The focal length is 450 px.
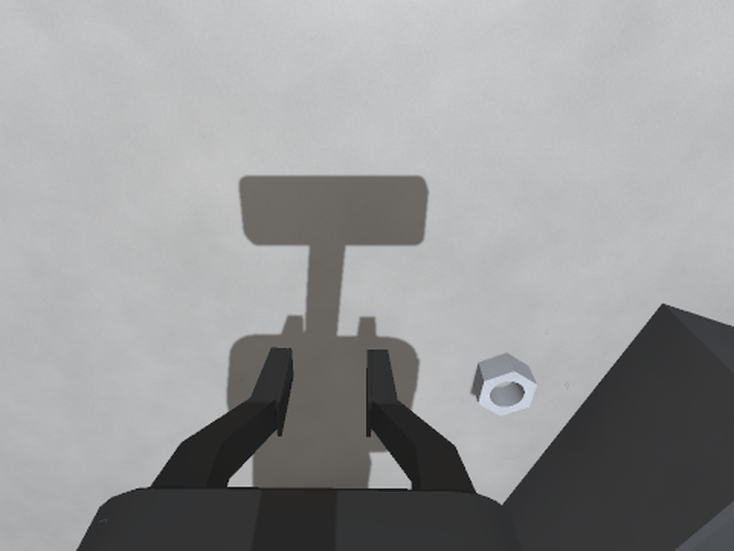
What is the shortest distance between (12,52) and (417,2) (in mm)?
142

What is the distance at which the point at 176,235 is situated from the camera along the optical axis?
19.3 centimetres

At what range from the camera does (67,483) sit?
0.28 meters

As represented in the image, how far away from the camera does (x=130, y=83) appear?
0.535 ft

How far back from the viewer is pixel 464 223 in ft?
0.62

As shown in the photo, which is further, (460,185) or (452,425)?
(452,425)

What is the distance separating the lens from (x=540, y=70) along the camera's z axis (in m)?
0.16

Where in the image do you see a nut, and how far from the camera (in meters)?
(507, 393), 0.230 meters

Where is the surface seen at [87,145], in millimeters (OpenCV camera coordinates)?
(-108, -50, 174)

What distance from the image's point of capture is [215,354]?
225 millimetres

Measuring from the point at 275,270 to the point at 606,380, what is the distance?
6.82 inches

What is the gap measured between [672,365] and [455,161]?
5.07 inches

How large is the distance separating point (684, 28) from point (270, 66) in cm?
14.3

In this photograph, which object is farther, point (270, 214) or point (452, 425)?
point (452, 425)

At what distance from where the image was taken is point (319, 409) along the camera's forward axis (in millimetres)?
244

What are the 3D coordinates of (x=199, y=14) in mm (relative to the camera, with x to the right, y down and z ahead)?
(-57, -88, 152)

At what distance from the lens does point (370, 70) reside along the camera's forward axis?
160mm

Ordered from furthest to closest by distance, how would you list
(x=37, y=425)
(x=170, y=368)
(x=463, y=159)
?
(x=37, y=425) > (x=170, y=368) > (x=463, y=159)
